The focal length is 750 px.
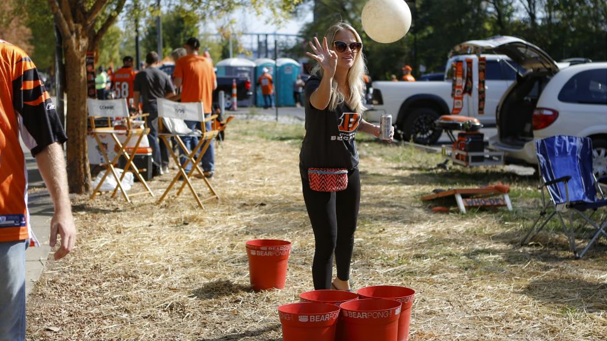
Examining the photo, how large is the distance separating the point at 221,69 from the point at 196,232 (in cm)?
3161

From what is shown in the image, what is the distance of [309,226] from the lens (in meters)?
8.08

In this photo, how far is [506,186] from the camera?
905 centimetres

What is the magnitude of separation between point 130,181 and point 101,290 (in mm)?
5019

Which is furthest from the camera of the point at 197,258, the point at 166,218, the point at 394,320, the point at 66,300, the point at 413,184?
the point at 413,184

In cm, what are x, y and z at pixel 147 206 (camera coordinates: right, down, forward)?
(-194, 45, 922)

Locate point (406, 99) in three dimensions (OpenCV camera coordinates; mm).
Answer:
(2238, -1560, 16381)

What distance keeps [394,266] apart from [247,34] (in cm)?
3311

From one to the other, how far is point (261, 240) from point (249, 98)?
101 ft

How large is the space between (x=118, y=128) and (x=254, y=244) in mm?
5388

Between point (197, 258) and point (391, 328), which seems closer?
point (391, 328)

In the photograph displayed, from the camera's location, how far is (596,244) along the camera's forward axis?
7.32m

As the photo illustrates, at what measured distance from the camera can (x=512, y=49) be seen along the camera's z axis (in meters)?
10.7

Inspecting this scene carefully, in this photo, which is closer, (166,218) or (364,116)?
(166,218)

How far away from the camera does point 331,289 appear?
480 cm

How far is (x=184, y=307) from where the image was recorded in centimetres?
530

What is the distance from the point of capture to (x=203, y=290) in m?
5.72

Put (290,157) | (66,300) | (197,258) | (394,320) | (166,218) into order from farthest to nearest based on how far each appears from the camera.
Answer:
(290,157)
(166,218)
(197,258)
(66,300)
(394,320)

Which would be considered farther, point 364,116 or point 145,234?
point 364,116

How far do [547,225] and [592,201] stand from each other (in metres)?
1.21

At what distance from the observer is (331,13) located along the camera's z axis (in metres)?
56.6

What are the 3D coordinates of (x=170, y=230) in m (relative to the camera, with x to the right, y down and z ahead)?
(-1.44, 0.65, 7.98)

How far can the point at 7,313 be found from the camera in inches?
109
